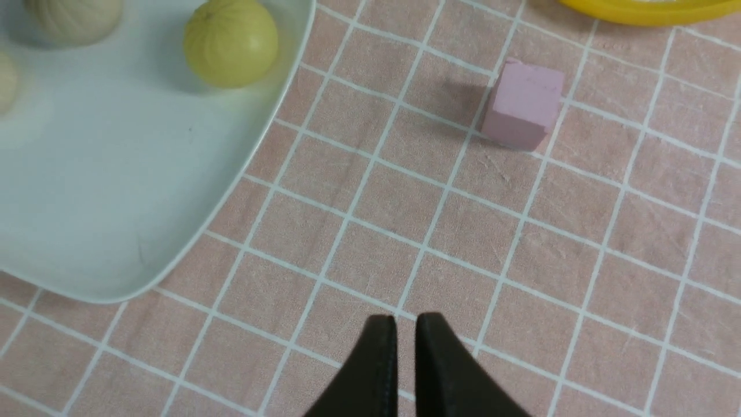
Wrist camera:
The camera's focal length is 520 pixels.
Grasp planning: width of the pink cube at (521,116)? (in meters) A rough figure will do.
It's about 0.04 m across.
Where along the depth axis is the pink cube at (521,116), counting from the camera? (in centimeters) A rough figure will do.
That's 29 cm.
